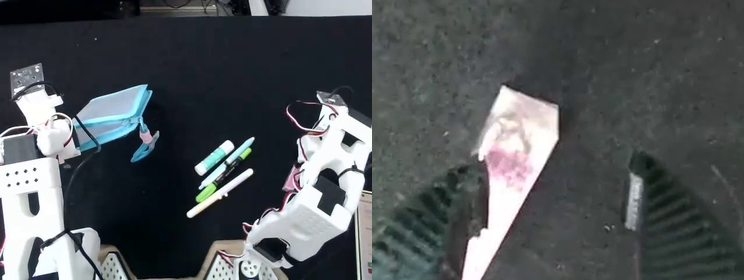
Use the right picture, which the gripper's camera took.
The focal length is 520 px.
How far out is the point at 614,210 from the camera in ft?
0.512

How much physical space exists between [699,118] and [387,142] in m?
0.086

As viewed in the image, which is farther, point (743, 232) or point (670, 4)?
point (743, 232)

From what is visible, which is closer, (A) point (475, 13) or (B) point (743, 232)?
(A) point (475, 13)

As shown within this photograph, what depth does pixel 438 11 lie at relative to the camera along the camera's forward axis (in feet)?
0.405

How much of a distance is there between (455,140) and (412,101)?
1.6 centimetres

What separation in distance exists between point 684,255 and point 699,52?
0.053m

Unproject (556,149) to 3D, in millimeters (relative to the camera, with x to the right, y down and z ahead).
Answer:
(0, 3, 145)

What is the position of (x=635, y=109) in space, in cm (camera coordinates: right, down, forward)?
(2.0, -0.8, 13.7)

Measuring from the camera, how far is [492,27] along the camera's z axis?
0.411ft

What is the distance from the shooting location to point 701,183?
150mm

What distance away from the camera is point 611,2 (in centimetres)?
12.2

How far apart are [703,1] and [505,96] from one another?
0.176 ft

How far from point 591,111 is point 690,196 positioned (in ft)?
0.116

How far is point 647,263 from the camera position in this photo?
9.8 centimetres

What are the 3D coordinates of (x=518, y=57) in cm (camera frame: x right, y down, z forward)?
(-1.0, -2.1, 13.0)

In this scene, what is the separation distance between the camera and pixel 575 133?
0.465ft

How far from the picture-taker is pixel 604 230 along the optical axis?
16.0cm

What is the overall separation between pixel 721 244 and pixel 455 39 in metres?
0.076

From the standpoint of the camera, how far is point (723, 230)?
0.106m
